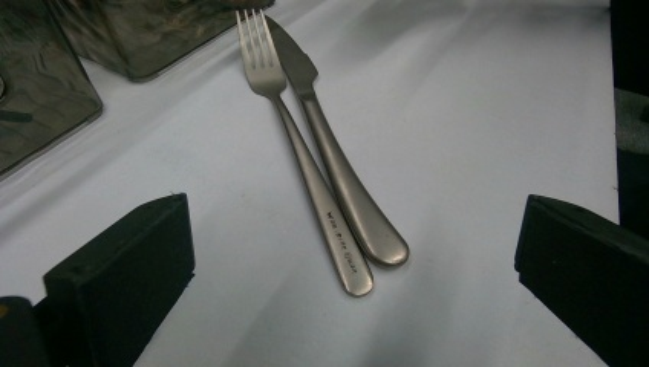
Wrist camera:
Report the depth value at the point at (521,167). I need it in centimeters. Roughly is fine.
Roughly 18 cm from the viewpoint.
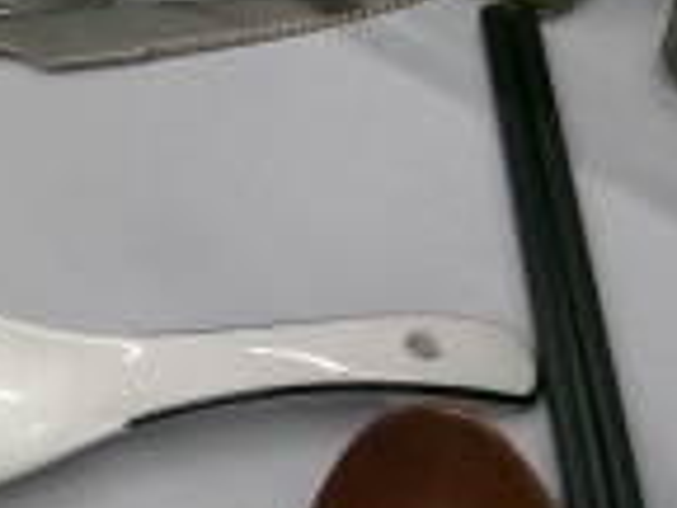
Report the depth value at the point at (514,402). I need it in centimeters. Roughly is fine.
Roughly 17 cm from the viewpoint.
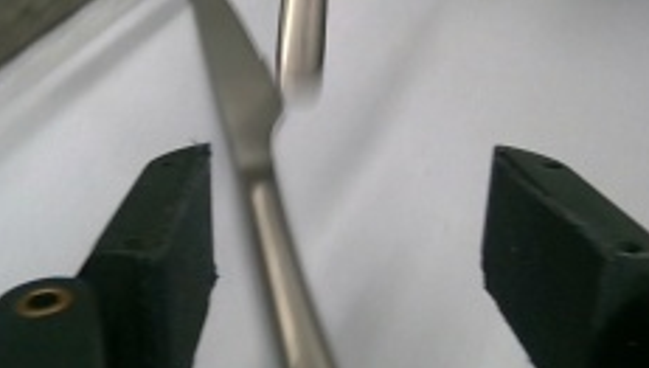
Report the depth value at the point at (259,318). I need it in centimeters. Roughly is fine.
Roughly 16 cm from the viewpoint.
